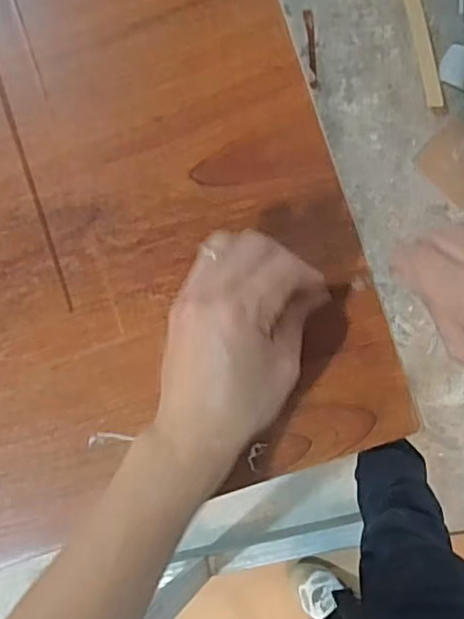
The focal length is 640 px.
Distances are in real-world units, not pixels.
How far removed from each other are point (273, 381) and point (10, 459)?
200mm

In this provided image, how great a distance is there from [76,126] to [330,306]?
0.694 ft

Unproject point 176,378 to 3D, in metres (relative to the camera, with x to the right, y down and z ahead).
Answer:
(-0.031, 0.041, 0.372)

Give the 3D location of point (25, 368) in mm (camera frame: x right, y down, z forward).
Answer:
(-137, 43, 455)

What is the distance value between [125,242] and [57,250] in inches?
1.90

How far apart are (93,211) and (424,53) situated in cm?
122.2

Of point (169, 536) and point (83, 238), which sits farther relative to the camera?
point (83, 238)

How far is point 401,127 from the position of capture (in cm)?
143.0

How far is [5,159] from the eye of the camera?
1.567 feet

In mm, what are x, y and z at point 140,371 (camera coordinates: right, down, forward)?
(-59, 43, 437)

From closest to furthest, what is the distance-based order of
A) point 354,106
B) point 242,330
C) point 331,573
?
point 242,330, point 331,573, point 354,106

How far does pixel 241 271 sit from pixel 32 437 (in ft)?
0.635

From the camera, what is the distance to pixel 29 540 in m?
0.441

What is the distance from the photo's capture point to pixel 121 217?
1.487ft

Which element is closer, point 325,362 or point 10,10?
point 325,362

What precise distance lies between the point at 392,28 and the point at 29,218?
1.247 m

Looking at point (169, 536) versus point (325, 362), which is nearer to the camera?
point (169, 536)

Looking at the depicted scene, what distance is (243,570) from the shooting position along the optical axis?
4.371 feet

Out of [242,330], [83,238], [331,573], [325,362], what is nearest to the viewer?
[242,330]

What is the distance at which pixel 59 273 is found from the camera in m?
0.460

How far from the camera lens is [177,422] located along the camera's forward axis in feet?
1.201

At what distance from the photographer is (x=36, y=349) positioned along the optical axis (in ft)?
1.493

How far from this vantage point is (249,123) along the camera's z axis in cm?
44.4
